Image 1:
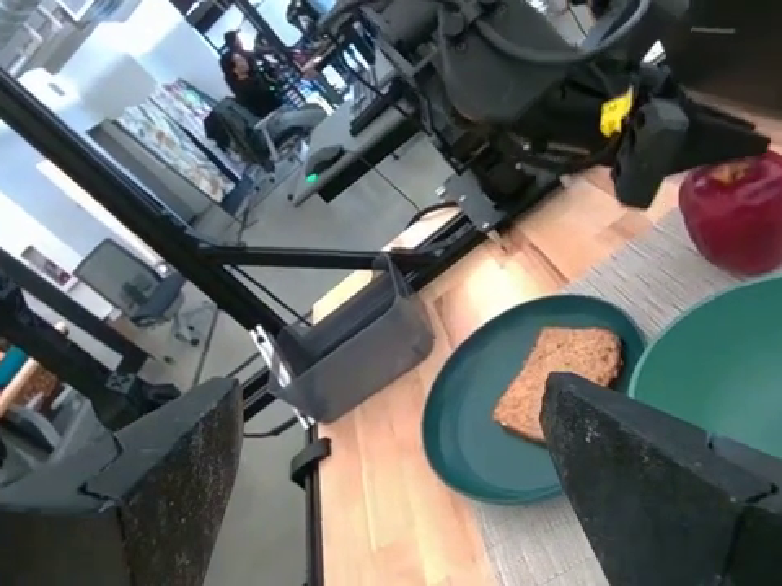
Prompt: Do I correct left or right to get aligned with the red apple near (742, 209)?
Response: right

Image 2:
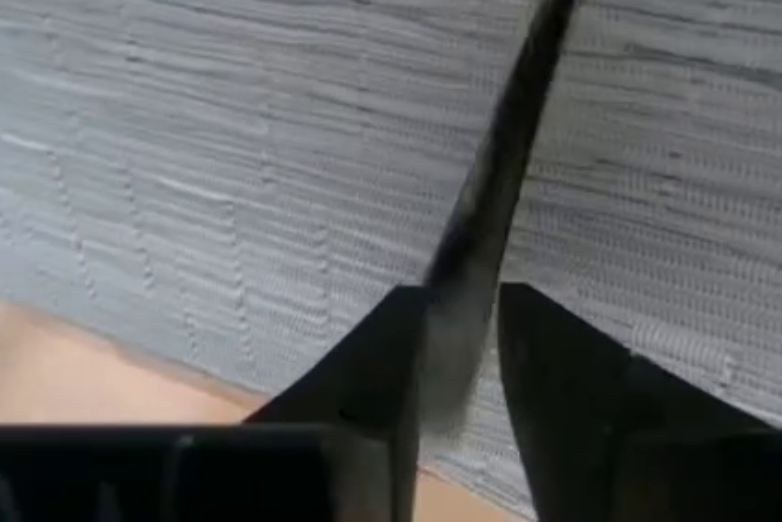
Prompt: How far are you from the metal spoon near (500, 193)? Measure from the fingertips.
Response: around 2 centimetres

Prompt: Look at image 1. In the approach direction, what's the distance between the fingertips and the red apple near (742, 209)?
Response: around 25 centimetres

